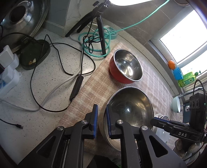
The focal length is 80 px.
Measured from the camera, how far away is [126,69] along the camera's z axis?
256mm

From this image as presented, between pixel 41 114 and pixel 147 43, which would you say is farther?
pixel 147 43

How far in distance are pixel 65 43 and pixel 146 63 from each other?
466mm

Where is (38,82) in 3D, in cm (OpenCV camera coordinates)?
(-18.5, -0.9, 18.0)

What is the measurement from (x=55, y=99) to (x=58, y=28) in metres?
0.292

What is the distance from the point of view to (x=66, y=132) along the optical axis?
0.065 m

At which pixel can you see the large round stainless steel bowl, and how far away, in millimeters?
(129, 114), 178 millimeters

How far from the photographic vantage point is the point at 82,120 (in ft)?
0.261

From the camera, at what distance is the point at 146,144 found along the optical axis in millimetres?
44

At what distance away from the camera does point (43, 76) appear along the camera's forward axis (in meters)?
0.191

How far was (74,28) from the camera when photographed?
0.227 meters

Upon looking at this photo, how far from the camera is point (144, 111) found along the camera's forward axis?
0.608ft

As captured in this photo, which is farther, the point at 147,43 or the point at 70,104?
the point at 147,43

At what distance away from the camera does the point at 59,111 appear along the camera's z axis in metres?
0.170

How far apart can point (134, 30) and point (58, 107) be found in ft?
1.797

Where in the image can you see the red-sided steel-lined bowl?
(126, 66)

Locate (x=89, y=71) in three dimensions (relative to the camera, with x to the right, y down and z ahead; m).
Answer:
(-0.041, -0.046, 0.257)

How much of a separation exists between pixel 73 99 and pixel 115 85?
0.433 ft
